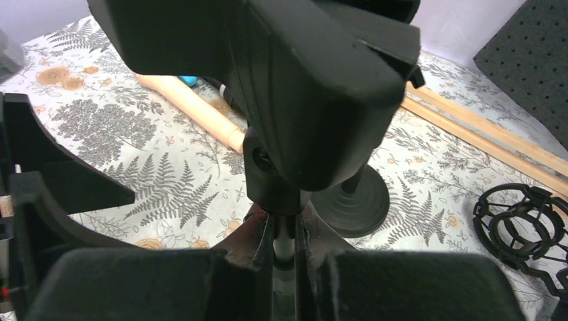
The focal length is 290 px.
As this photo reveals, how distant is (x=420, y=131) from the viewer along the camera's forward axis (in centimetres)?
44.3

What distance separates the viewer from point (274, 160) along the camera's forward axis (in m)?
0.069

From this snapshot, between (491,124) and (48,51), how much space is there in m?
0.719

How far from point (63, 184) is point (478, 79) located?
638 mm

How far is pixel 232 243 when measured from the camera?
82 mm

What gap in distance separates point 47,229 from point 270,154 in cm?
13.2

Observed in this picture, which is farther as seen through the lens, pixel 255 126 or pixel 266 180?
pixel 266 180

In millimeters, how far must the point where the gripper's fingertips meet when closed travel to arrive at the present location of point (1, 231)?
162

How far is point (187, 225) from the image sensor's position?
1.086 ft

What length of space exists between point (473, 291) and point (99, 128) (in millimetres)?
474

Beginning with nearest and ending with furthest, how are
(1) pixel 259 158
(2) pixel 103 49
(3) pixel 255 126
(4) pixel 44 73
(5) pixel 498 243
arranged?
1. (3) pixel 255 126
2. (1) pixel 259 158
3. (5) pixel 498 243
4. (4) pixel 44 73
5. (2) pixel 103 49

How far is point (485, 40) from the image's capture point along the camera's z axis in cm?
52.8

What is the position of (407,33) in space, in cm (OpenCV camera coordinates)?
(3.3, -3.5, 7.8)

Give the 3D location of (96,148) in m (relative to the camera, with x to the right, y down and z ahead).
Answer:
(-0.255, -0.020, 0.384)

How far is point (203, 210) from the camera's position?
34.3 cm

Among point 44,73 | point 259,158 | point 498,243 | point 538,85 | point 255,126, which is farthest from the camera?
point 44,73

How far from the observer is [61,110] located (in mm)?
420

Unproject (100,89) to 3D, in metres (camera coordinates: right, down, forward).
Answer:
(-0.291, -0.117, 0.449)

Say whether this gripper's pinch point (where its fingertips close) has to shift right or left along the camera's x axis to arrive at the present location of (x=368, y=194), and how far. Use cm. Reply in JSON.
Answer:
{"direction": "right", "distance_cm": 9.9}

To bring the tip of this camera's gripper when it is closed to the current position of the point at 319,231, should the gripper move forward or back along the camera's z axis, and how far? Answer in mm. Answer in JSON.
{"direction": "back", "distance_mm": 58}

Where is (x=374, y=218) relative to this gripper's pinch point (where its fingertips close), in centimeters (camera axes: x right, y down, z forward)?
(10.2, 4.5, 18.6)

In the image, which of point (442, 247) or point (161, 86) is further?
point (161, 86)

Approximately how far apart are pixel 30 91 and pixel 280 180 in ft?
1.743

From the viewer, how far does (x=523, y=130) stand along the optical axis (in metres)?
0.461

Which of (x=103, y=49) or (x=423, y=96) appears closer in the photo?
(x=423, y=96)

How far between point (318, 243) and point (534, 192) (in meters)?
0.314

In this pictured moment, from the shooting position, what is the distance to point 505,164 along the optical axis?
0.416m
